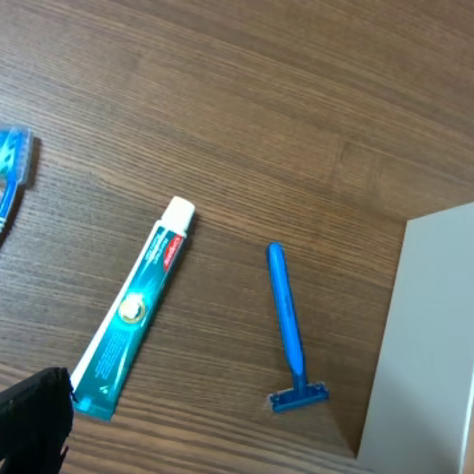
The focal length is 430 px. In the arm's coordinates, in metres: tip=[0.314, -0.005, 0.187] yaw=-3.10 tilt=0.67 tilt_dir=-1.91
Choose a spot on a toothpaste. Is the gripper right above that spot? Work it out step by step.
Toothpaste: pixel (99, 375)
Spot straight below the gripper: (192, 334)
Offset right in the image ≈ -0.055 m
Offset up in the image ≈ -0.024 m
Image right, in the arm's axes = (cos(yaw), sin(yaw)) = (cos(-3.10), sin(-3.10)) = (-0.999, -0.042)
Image up, in the arm's axes = (-sin(yaw), cos(yaw)) = (0.042, -0.999)
Move = offset right * image right + offset up * image up = -0.055 * (-0.999, -0.042) + (-0.024) * (0.042, -0.999) = (0.054, 0.026) m
Goal = tip + move = (0.314, -0.005) + (0.054, 0.026) = (0.368, 0.021) m
Distance to move = sqrt(0.054^2 + 0.026^2) = 0.060 m
Lined up (within 0.02 m)? 0.060 >= 0.02, so no
